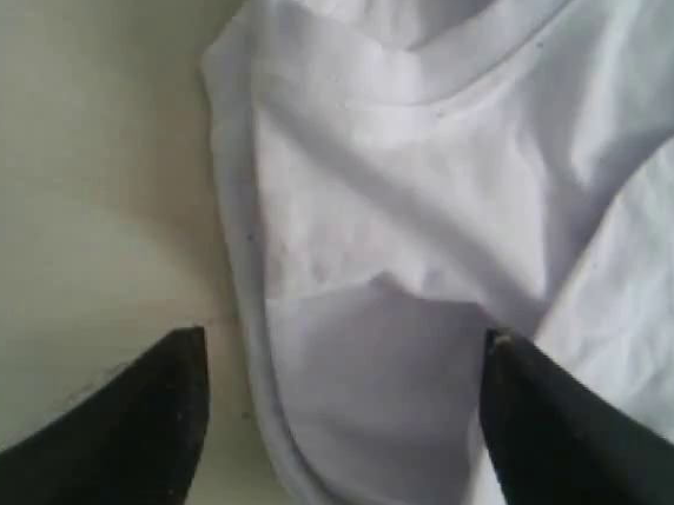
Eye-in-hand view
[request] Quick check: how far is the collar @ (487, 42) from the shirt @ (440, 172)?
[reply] 4.1 cm
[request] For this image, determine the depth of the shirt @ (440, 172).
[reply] 16.2 cm
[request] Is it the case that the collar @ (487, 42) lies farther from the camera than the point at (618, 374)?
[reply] no
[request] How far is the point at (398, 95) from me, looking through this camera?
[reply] 15.4 cm
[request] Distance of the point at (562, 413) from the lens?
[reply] 8.5 cm
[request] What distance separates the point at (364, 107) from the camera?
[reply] 14.5 cm
